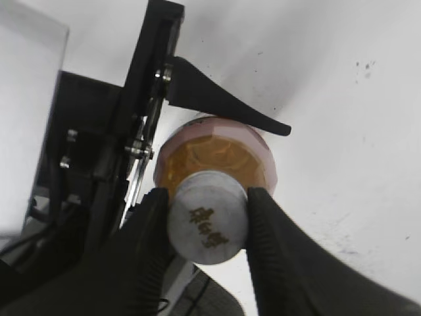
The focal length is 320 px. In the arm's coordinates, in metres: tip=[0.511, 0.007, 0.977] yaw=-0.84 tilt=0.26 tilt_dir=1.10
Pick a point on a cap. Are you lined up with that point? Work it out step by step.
Cap: at (207, 218)
Spot straight below the gripper: (208, 213)
Gap right in the picture ≈ 0.001 m
Gap up in the picture ≈ 0.006 m
Picture right, in the arm's axes = (cos(yaw), sin(yaw)) = (cos(-0.84), sin(-0.84)) = (0.667, -0.745)
Picture up, in the arm's axes = (-sin(yaw), cos(yaw)) = (0.745, 0.667)
Move = gap right * picture right + gap up * picture up = 0.001 * (0.667, -0.745) + 0.006 * (0.745, 0.667) = (0.005, 0.003) m
New position = tip + move = (0.511, 0.007) + (0.005, 0.003) = (0.516, 0.010) m
Distance to move = sqrt(0.005^2 + 0.003^2) = 0.006 m
Lined up (within 0.02 m)? 0.006 < 0.02, so yes
